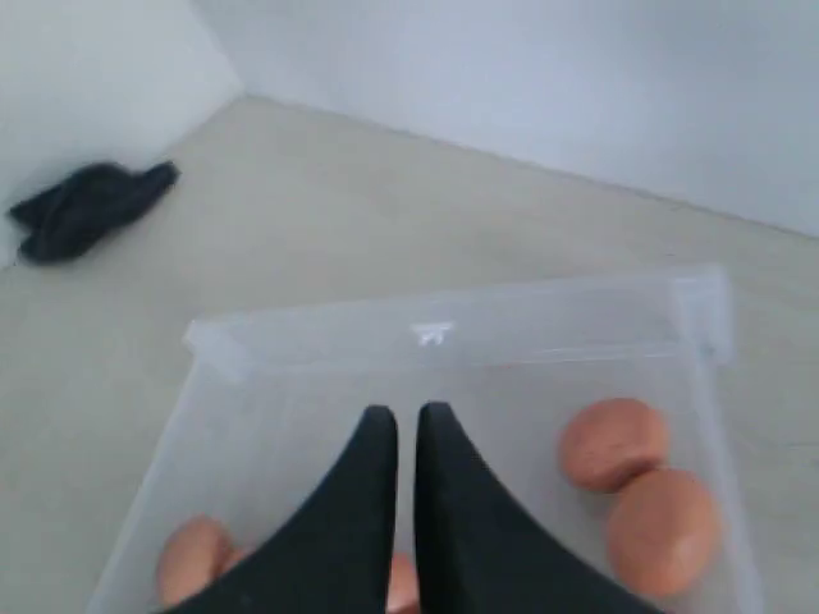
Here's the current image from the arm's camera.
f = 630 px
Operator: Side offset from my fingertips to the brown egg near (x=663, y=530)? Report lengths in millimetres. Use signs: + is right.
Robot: 111
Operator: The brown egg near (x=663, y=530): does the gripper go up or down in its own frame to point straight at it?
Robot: down
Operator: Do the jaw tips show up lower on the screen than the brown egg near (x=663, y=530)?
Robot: no
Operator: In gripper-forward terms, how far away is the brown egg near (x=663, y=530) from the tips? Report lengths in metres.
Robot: 0.114
